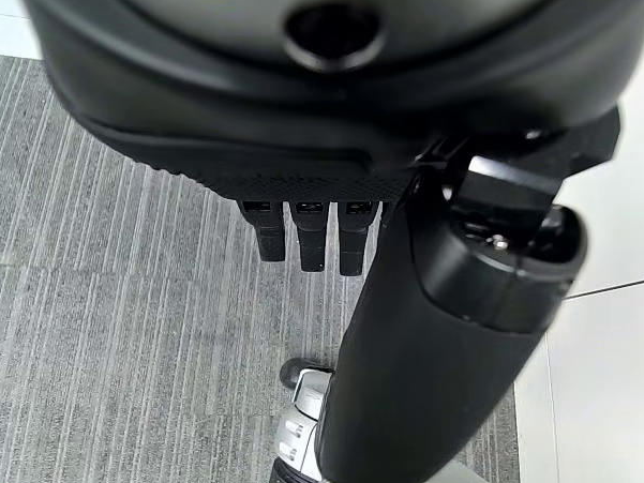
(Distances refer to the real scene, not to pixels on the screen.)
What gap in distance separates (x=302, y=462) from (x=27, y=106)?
2.474 feet

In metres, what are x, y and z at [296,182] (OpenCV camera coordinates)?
(-0.006, -0.014, 0.081)

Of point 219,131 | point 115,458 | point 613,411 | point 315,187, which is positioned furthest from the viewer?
point 115,458

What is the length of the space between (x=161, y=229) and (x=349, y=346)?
58.3 centimetres

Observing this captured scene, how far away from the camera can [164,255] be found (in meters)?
0.581

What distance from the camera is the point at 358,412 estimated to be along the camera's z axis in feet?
0.290

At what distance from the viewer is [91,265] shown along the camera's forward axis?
0.559 metres

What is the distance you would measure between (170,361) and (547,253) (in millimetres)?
601

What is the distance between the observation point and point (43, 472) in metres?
0.487

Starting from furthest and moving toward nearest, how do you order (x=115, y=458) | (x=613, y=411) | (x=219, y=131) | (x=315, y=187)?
(x=115, y=458) > (x=613, y=411) > (x=315, y=187) > (x=219, y=131)

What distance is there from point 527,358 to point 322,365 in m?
0.540

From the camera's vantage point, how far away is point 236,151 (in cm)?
6.7

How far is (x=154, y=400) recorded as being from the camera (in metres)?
0.530

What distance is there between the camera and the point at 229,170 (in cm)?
7.5

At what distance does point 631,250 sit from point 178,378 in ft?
2.328

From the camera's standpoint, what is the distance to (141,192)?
602 mm

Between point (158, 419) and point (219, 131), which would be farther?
point (158, 419)

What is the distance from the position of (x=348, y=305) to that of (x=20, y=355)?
20.74 inches

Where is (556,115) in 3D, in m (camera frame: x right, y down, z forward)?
(0.041, -0.022, 0.056)

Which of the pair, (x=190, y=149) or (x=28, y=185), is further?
(x=28, y=185)

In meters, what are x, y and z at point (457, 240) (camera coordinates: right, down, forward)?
(0.025, 0.000, 0.060)

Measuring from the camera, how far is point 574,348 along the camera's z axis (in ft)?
1.603

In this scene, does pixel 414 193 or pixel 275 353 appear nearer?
pixel 414 193
